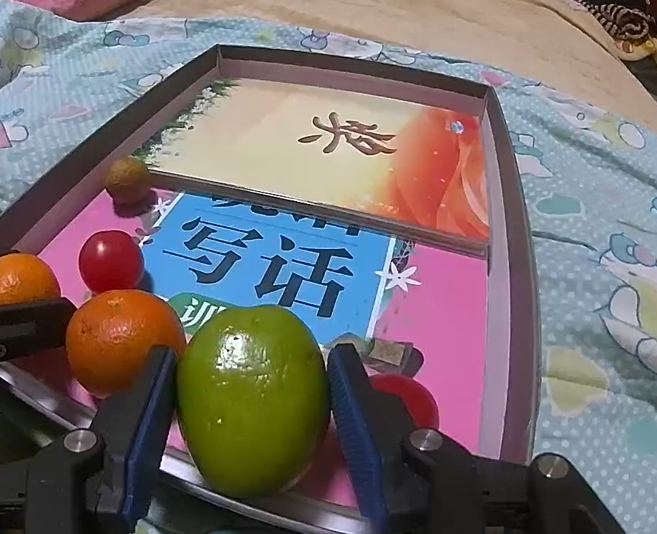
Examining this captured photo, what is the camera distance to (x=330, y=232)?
209mm

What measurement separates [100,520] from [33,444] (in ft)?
0.271

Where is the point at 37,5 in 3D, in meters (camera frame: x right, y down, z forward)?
(-0.338, -0.317, 0.372)

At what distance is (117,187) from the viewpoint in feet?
0.659

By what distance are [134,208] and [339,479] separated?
169 mm

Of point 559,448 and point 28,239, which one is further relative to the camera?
point 28,239

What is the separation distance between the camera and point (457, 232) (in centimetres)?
20.4

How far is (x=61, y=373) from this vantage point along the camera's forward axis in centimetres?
14.1

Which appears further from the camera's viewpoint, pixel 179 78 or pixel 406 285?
pixel 179 78

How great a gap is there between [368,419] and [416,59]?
1.237ft

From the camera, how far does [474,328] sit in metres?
0.176

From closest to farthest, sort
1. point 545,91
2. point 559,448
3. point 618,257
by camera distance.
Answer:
point 559,448
point 618,257
point 545,91

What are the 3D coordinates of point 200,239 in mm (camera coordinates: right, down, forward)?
(-60, -13, 200)

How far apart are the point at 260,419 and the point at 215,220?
0.133 m

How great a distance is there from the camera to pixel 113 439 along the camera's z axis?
0.073 m

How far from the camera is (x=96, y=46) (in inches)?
14.65

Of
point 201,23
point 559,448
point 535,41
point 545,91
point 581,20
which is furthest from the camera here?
point 581,20

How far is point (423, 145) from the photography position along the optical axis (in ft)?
0.841

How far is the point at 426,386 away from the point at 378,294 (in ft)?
0.153

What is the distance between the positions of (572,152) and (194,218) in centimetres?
28.2

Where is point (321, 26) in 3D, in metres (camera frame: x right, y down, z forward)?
(0.001, -0.274, 0.451)

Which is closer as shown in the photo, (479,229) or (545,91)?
(479,229)

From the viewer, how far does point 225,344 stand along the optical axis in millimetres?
107
